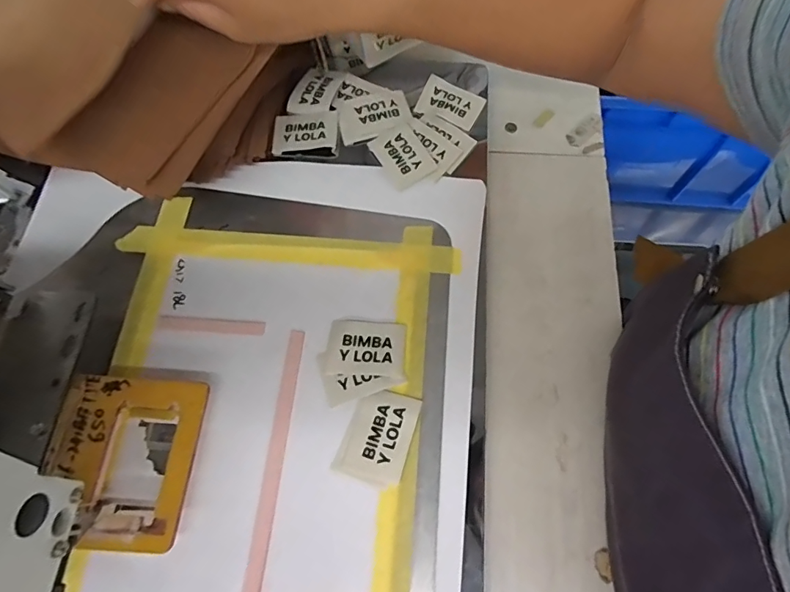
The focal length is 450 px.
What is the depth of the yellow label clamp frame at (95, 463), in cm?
30.0
